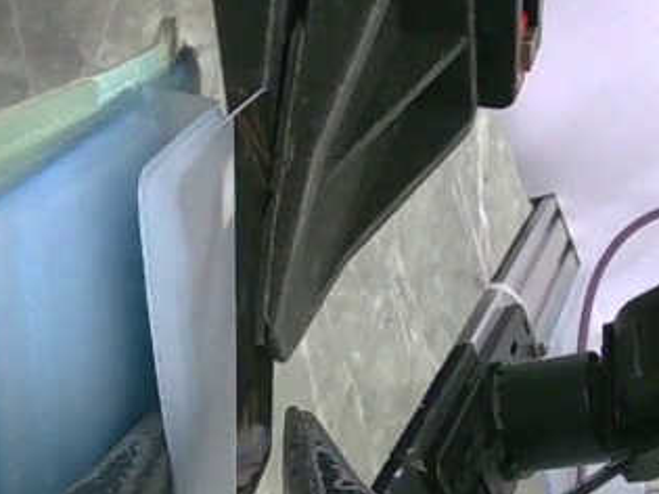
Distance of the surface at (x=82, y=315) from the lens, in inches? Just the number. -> 4.8
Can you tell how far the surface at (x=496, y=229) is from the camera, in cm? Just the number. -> 63.7
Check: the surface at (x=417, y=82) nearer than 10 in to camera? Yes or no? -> yes
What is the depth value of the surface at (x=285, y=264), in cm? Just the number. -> 17.5
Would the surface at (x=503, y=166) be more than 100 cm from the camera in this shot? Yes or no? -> no
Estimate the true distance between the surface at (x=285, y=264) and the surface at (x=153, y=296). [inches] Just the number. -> 2.2
